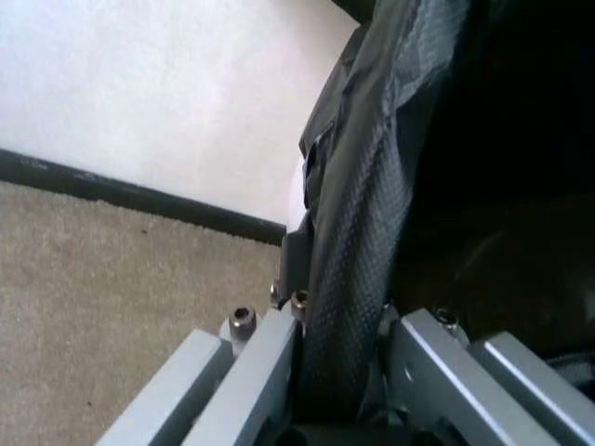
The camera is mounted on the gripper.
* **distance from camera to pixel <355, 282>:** 0.074 m
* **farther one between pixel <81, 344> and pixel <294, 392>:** Pixel <81, 344>
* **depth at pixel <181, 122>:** 0.437 m
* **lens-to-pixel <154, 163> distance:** 0.488 m
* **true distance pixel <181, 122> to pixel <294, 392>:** 0.417 m
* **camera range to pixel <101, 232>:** 0.502 m
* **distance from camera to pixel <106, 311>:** 0.461 m
